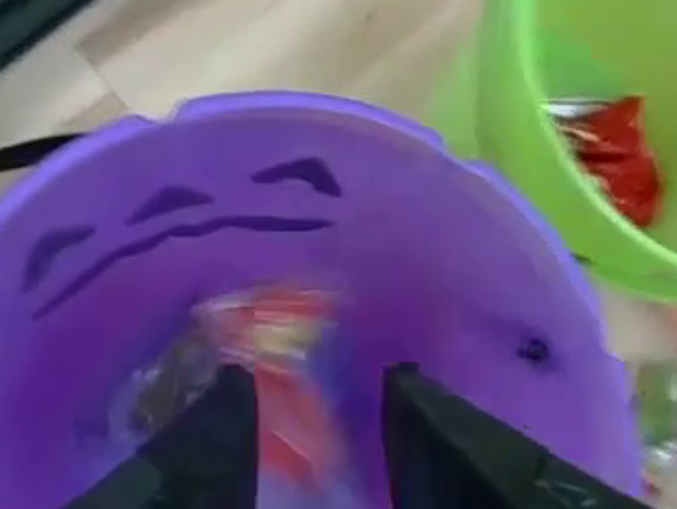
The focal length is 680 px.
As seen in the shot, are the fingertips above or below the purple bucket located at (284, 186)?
Below
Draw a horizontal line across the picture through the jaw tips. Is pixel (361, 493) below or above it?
Below
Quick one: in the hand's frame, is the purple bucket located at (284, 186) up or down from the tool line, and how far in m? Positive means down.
-0.010
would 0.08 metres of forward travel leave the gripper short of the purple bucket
Yes
